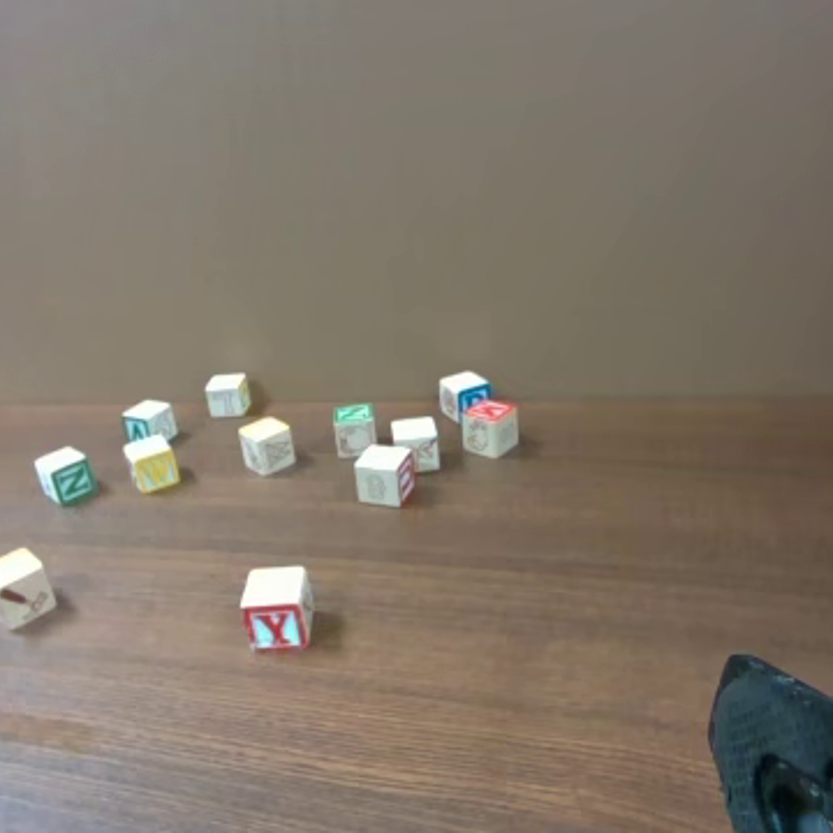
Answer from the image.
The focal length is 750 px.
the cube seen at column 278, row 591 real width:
3.6 cm
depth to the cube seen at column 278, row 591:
38.1 cm
